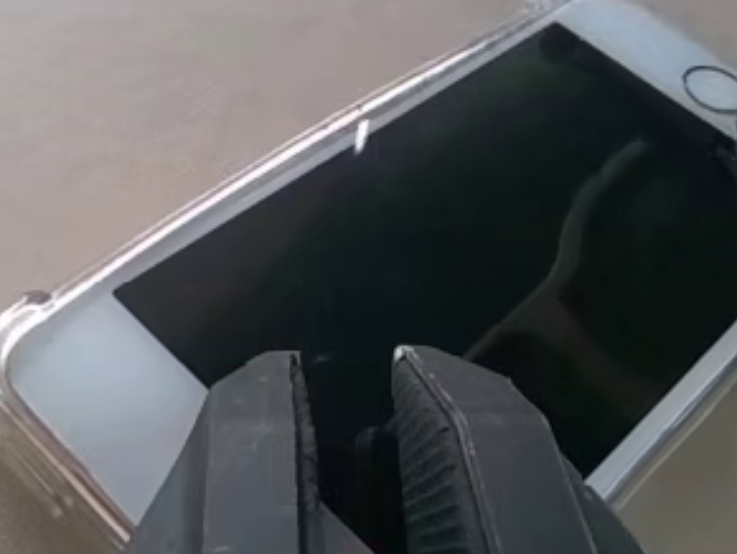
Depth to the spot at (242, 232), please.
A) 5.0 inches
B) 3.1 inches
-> A)
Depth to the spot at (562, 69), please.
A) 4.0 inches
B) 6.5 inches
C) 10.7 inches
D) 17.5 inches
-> B)
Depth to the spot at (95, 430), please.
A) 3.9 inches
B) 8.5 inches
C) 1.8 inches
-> A)
